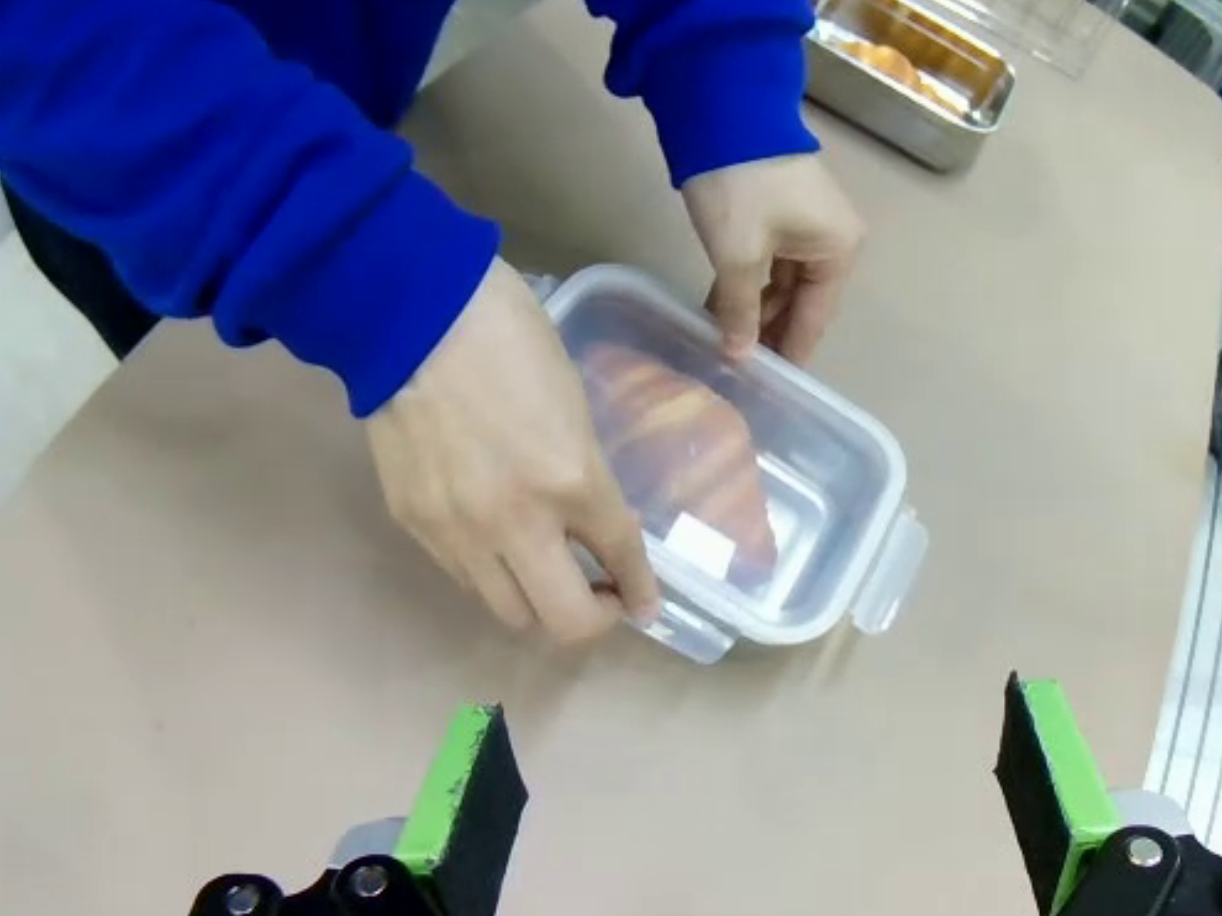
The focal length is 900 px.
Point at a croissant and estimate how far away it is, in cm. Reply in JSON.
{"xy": [677, 440], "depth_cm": 41.9}
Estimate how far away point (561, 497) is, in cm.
31.4
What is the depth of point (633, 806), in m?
0.373
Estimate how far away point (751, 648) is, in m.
0.425
